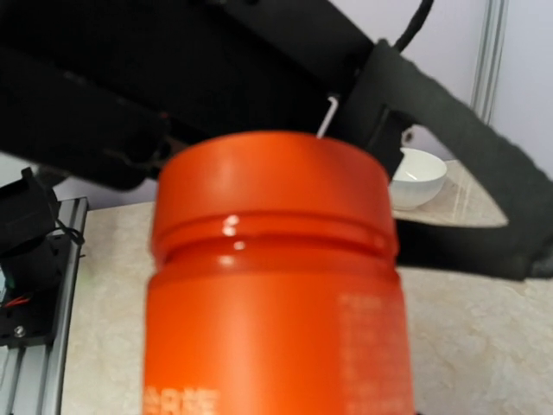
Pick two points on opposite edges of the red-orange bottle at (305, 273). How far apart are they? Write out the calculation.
Actual size ~ 4.1 cm
Opposite edges: (157, 273), (396, 273)
Apparent size = 396 - 157 = 239 px
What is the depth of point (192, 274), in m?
0.066
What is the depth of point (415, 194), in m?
0.592
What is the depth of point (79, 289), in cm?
49.5
